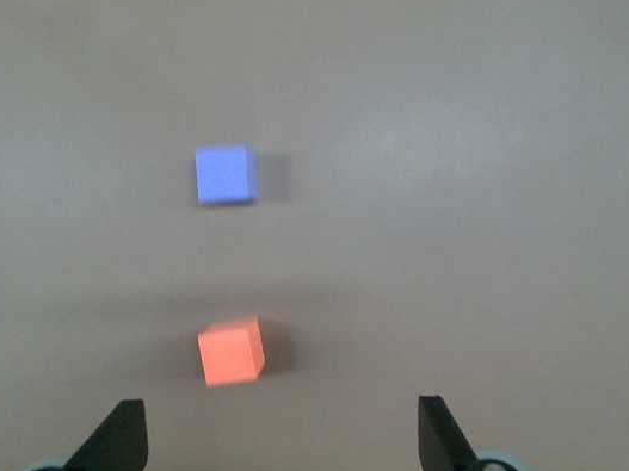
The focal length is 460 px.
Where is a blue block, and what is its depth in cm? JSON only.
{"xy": [227, 169], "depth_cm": 53.2}
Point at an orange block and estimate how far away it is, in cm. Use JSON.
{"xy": [229, 344], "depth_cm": 54.6}
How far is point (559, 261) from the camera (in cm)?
57.1
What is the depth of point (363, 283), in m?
0.59
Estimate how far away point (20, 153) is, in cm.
61.3
